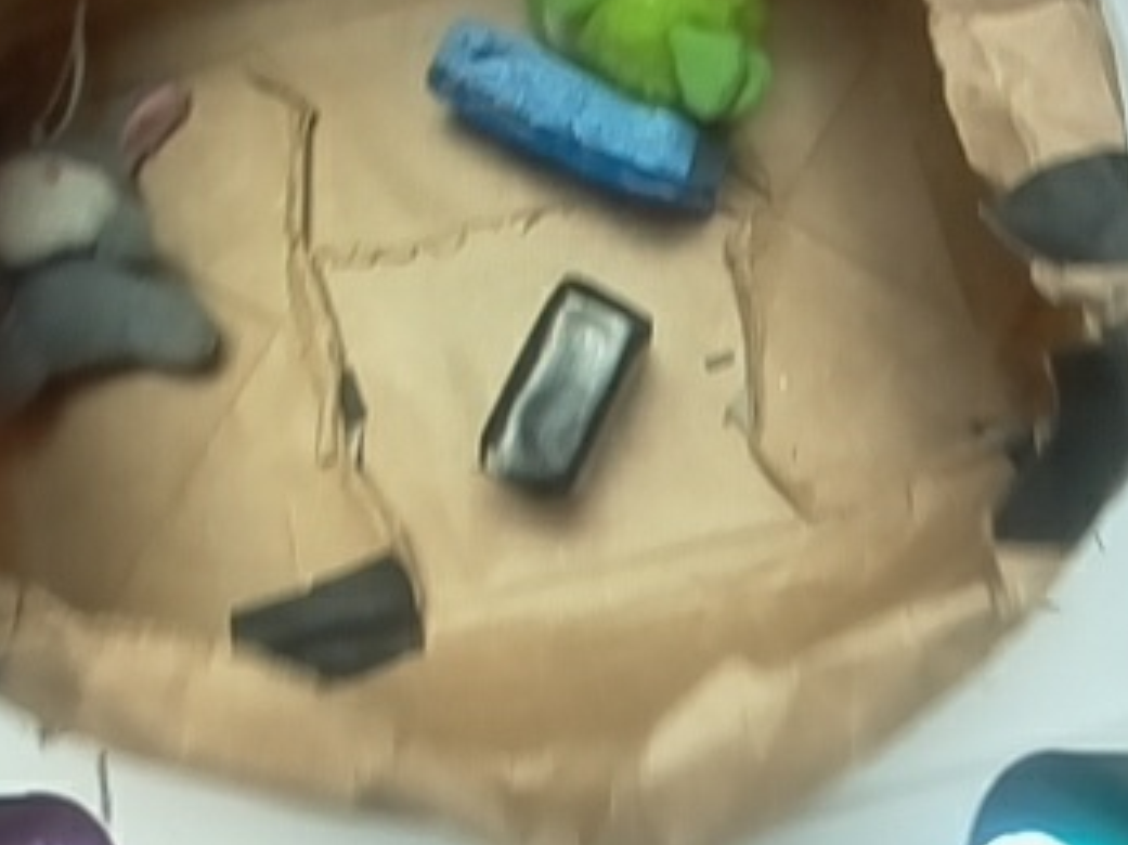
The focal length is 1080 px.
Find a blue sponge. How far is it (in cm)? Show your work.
Pixel: (524, 95)
Edges: (437, 53), (717, 190)
Apparent size = √((717 − 437)² + (190 − 53)²) = 312 px
Real size ≈ 7.5 cm
Distance from the camera = focal length × real size ÷ apparent size = 1080 × 7.5 ÷ 312 = 26.0 cm
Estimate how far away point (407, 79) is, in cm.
28.0
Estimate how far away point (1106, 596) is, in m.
0.261
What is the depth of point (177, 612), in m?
0.272
